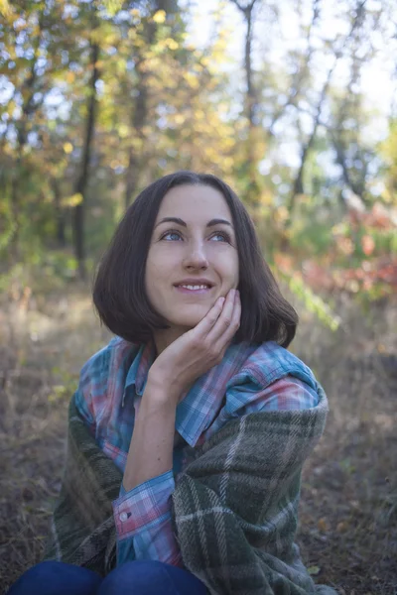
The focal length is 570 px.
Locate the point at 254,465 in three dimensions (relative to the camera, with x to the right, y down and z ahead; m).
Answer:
(0.15, 0.44, 1.49)

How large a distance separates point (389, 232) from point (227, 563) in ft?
16.8

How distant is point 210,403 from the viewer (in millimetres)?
1702

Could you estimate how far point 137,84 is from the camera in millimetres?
5707

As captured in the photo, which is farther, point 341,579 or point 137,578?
point 341,579

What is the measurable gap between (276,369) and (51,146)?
5286mm

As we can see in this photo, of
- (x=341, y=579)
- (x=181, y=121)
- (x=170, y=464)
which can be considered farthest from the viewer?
(x=181, y=121)

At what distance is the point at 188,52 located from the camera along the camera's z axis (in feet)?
15.1

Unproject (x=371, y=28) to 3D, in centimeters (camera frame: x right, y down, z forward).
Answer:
(94, -146, 306)

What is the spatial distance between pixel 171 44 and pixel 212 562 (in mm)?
3276

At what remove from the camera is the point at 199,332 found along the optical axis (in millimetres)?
1669

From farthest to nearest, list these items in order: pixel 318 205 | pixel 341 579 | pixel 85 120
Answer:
pixel 318 205
pixel 85 120
pixel 341 579

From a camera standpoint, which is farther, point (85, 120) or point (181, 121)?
point (85, 120)

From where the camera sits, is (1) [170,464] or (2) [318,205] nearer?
(1) [170,464]

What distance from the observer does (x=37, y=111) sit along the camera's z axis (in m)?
5.23

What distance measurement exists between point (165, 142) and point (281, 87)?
1711 mm

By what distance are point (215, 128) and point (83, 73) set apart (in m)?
1.38

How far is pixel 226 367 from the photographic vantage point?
5.77ft

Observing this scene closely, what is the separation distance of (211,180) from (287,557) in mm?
1221

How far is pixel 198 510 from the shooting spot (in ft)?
4.71

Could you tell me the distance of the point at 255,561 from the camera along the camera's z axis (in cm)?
139

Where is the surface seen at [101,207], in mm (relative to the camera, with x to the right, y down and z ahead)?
(-1911, -1774, 11156)

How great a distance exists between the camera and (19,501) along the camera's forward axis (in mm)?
2762
